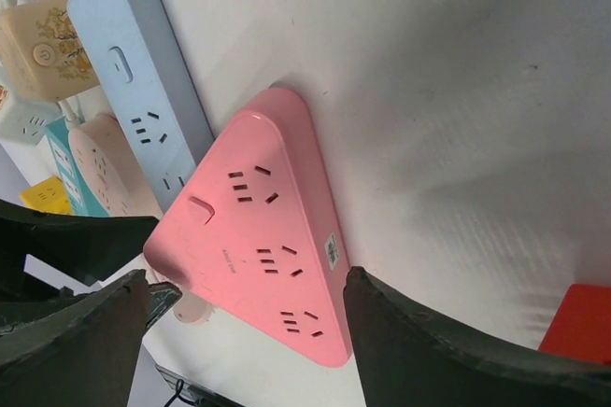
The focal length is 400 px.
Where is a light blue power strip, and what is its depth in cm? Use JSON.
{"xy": [124, 30], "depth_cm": 19.9}
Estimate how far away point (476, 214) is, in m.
0.146
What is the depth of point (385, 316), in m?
0.106
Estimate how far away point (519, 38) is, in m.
0.109
